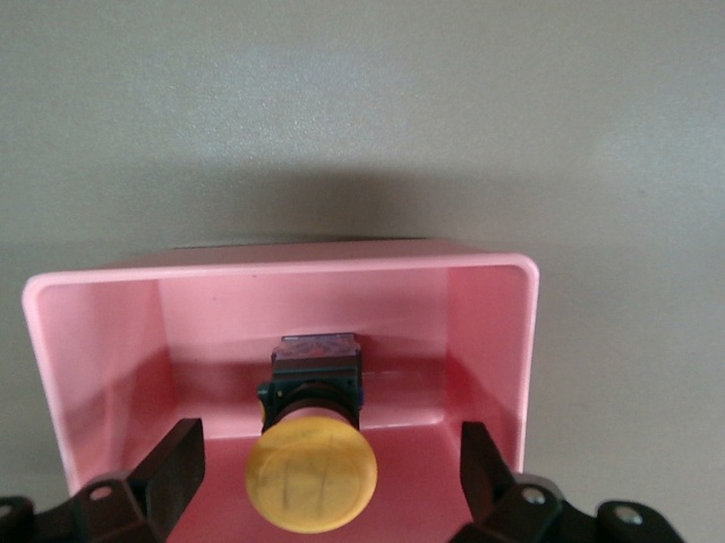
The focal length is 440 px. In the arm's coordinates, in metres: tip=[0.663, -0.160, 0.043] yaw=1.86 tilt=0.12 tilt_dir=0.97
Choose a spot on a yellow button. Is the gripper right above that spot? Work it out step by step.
Yellow button: pixel (312, 473)
Where the gripper would land: (336, 432)
Error right in the image ≈ -0.008 m
Error up in the image ≈ 0.011 m (measured in the arm's xy plane; from this camera angle, the point appears below the landing spot)
Image right, in the arm's axes = (cos(yaw), sin(yaw)) = (cos(1.86), sin(1.86)) = (-0.285, 0.958)
Image up, in the arm's axes = (-sin(yaw), cos(yaw)) = (-0.958, -0.285)
Move = error right * image right + error up * image up = -0.008 * (-0.285, 0.958) + 0.011 * (-0.958, -0.285) = (-0.008, -0.011) m
New position = tip + move = (0.663, -0.160) + (-0.008, -0.011) = (0.655, -0.171) m
Distance to move = sqrt((-0.008)^2 + (-0.011)^2) = 0.014 m
Lined up (within 0.02 m)? 0.014 < 0.02, so yes
